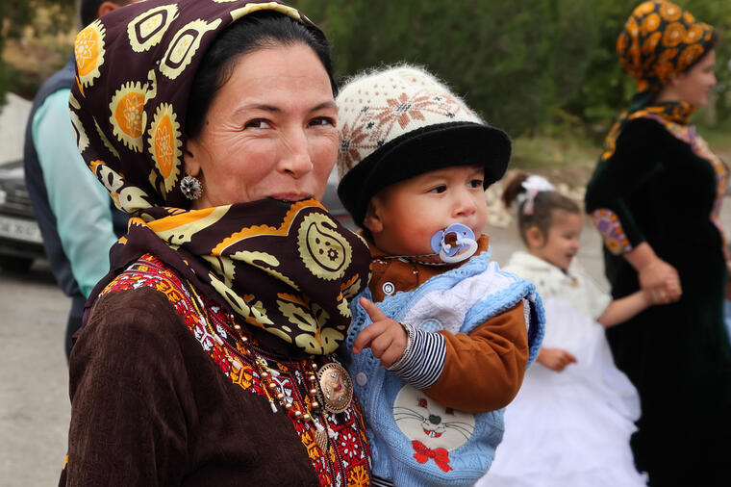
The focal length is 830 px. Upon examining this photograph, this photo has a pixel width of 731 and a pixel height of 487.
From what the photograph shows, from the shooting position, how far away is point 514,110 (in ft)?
48.5

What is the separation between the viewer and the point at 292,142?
5.03 ft

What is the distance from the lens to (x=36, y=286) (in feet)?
28.6

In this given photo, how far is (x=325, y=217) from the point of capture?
1601 millimetres

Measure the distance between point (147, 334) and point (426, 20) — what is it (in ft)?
43.0

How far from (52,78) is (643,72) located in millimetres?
2961

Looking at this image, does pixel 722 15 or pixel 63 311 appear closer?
pixel 63 311

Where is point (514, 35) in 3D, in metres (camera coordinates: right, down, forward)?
(2.58, -3.62, 14.41)

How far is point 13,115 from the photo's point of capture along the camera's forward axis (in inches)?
602

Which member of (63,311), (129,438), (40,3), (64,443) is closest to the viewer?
(129,438)

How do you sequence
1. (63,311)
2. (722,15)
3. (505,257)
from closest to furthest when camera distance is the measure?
(63,311), (505,257), (722,15)

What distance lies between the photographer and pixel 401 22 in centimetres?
1322

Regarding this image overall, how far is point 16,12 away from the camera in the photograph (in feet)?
55.6

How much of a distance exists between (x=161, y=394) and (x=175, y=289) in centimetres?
20

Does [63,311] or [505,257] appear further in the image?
[505,257]

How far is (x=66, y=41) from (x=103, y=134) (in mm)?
20070

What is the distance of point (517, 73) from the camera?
1470 cm

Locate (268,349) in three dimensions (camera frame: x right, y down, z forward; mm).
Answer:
(-183, 201, 1568)

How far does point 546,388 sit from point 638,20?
6.76ft

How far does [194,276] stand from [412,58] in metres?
11.6

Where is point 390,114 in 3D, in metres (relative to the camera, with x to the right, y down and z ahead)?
(0.06, -0.31, 1.99)

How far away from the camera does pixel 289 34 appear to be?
5.13 ft

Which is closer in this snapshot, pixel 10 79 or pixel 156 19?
pixel 156 19
